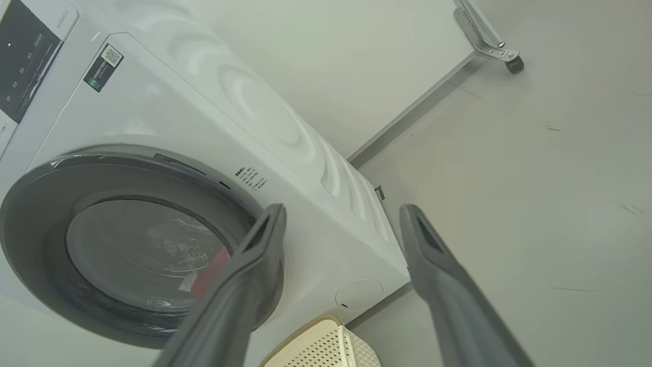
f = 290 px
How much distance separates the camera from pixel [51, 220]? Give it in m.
0.453 meters

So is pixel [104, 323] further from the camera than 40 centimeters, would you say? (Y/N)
Y

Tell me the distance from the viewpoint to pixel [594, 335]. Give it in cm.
37.3 centimeters

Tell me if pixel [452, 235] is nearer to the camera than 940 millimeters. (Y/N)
Y

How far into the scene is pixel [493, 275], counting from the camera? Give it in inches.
21.0 inches

